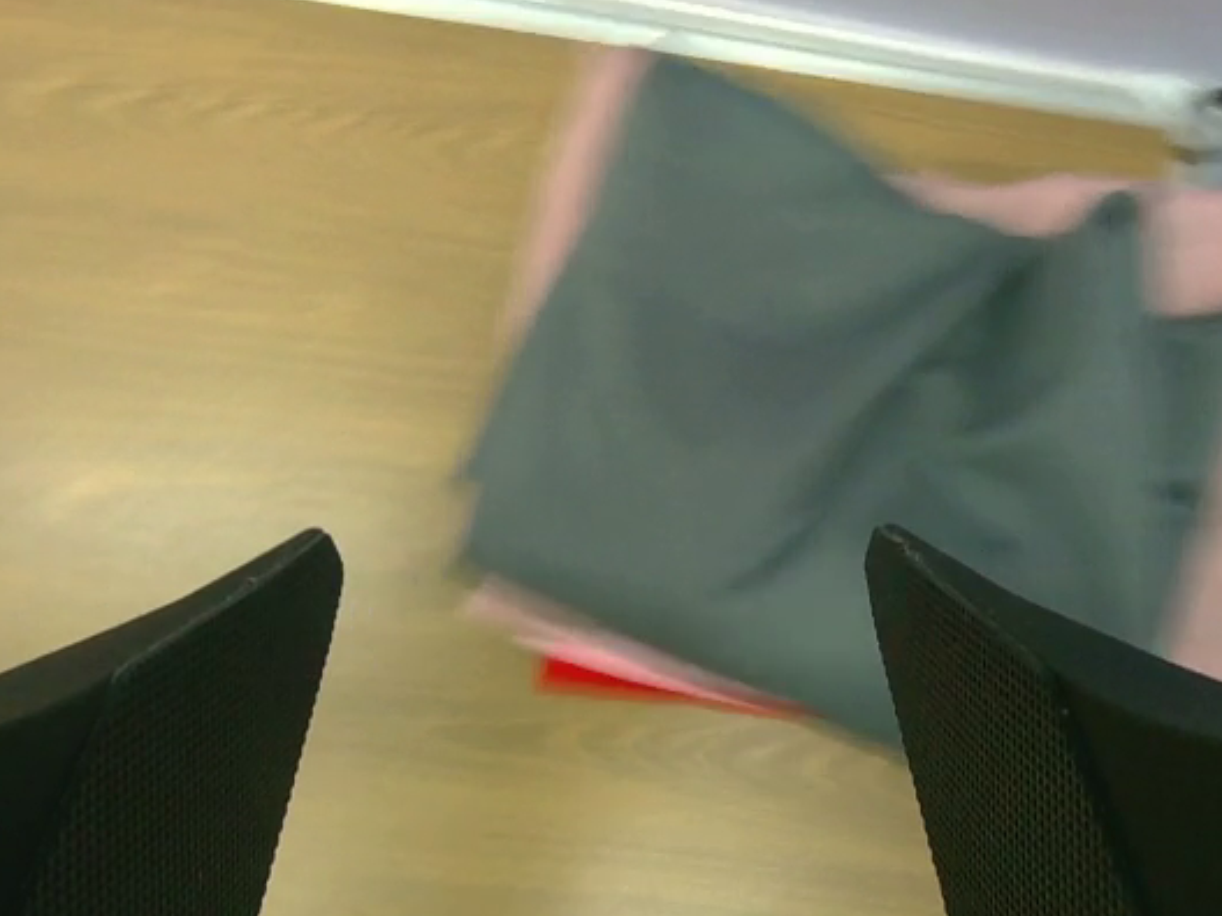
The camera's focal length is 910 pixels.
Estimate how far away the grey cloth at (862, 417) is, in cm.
29.9
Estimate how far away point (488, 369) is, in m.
0.38
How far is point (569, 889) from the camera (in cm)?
35.0
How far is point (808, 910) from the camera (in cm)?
35.0
